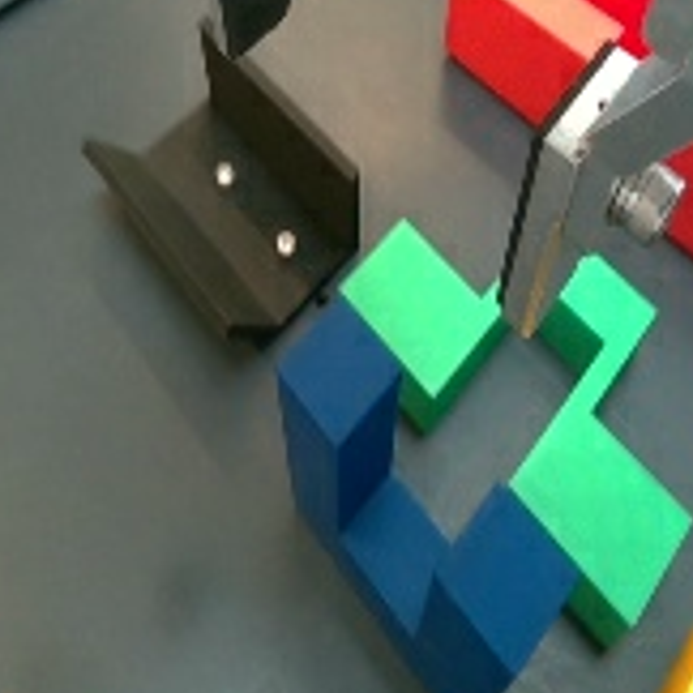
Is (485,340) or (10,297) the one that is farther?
(10,297)

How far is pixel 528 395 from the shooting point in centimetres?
32.7

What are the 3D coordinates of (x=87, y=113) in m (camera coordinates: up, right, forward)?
(0.107, -0.158, 0.398)

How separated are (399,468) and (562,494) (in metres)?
0.073

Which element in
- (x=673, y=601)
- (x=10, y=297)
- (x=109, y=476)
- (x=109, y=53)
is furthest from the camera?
(x=109, y=53)

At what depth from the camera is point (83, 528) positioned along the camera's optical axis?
11.94 inches

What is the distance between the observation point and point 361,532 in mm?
267

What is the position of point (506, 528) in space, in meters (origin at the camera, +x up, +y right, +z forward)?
(-0.040, 0.047, 0.200)

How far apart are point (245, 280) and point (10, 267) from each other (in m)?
0.130

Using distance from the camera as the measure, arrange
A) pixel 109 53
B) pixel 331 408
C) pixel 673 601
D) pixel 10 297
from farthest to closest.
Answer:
pixel 109 53 → pixel 10 297 → pixel 673 601 → pixel 331 408

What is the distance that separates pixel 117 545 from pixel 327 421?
0.138m

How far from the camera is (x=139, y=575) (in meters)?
0.296

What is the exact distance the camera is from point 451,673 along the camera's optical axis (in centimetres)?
23.4

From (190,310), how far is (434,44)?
0.203m

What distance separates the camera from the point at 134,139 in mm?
390

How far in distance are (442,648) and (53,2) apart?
0.399 meters

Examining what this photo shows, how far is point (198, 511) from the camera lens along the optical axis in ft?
1.005

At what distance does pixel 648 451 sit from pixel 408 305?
0.406 feet

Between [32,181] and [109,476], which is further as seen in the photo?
[32,181]

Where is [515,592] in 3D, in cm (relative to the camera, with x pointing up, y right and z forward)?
(-5.2, 4.8, 19.4)

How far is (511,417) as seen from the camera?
0.323 metres

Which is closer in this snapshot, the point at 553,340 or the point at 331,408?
the point at 331,408

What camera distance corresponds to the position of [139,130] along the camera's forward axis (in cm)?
39.3
